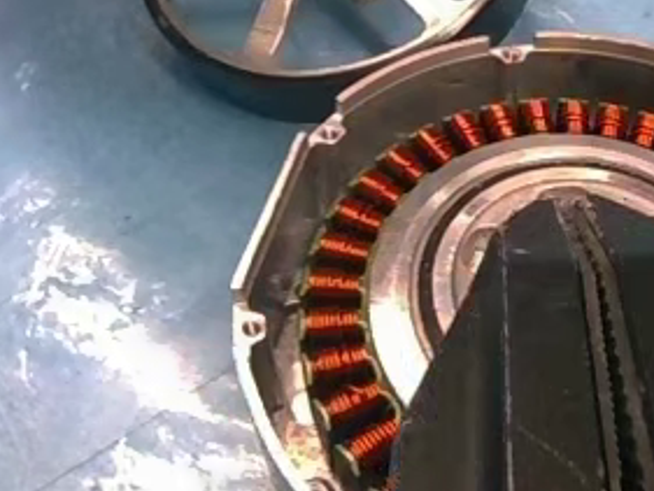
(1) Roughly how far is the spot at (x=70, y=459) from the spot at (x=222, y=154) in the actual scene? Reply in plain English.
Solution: About 6.3 centimeters apart.
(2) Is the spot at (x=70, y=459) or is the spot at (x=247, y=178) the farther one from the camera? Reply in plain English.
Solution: I'd go with the spot at (x=247, y=178).
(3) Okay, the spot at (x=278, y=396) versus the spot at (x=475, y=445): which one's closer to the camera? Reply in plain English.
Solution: The spot at (x=475, y=445), it seems.
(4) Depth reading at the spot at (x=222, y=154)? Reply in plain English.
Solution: Somewhere near 18.8 centimeters.
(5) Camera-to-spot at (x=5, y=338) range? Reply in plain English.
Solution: It's 16.9 centimeters away.
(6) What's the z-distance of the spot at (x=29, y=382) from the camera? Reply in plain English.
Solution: The spot at (x=29, y=382) sits about 16.4 centimeters away.
